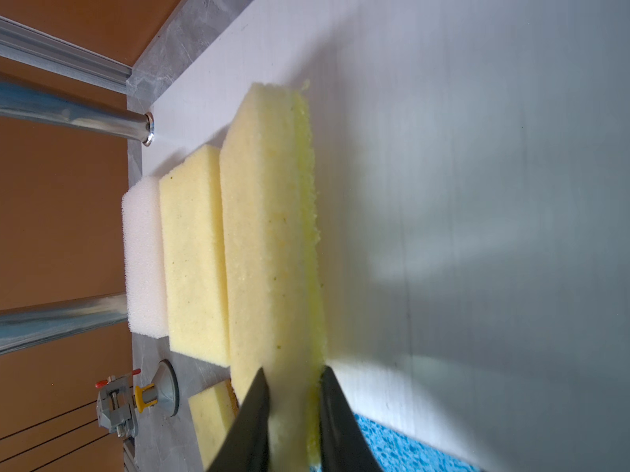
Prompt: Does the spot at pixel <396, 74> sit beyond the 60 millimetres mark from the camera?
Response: Yes

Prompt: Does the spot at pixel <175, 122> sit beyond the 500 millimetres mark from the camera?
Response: No

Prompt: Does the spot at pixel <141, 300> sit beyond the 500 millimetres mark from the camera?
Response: No

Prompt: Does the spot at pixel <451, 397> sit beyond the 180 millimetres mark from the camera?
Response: No

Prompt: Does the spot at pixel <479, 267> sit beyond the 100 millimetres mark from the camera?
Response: No

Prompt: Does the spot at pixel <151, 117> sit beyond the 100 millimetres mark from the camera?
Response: Yes

